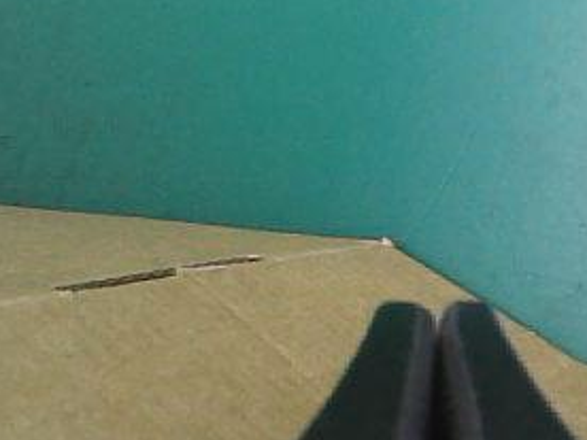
Seen from the camera, the spot at [422, 188] lies at a depth of 26.8 centimeters.
The spot at [545, 35] lies at roughly 25.4 centimeters from the camera.
From where the picture was taken, the spot at [369, 37] is about 27.5 centimeters away.
